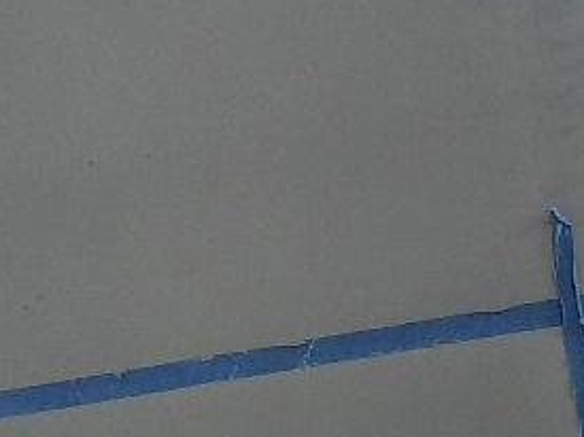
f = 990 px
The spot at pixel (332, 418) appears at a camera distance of 355 mm.
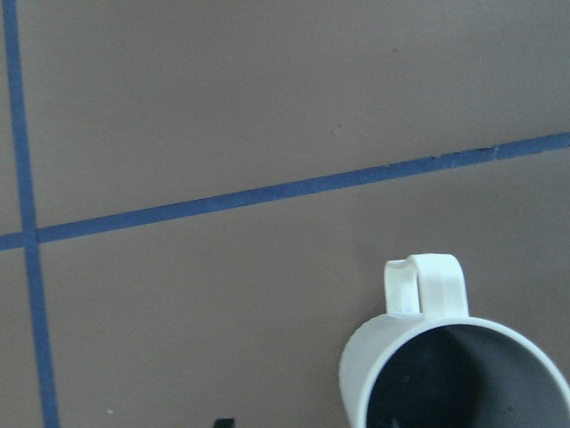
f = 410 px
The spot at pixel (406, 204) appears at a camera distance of 266 mm.
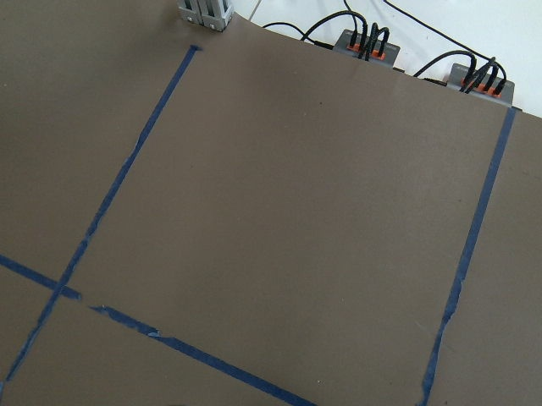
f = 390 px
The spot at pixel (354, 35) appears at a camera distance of 585 mm.
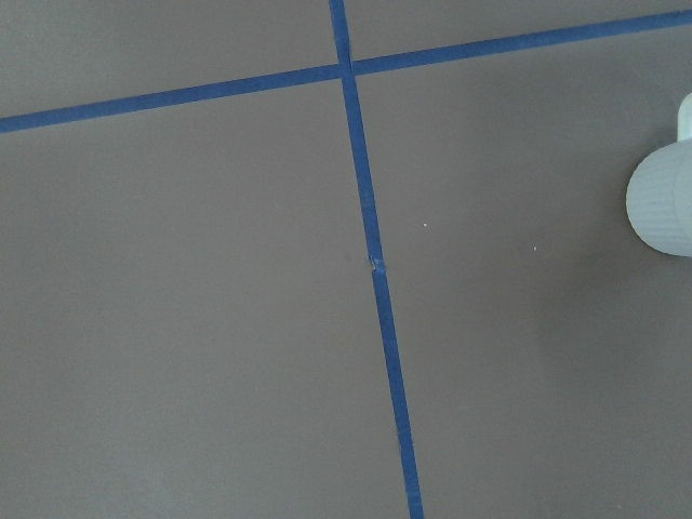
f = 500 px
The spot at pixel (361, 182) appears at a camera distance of 350 mm.
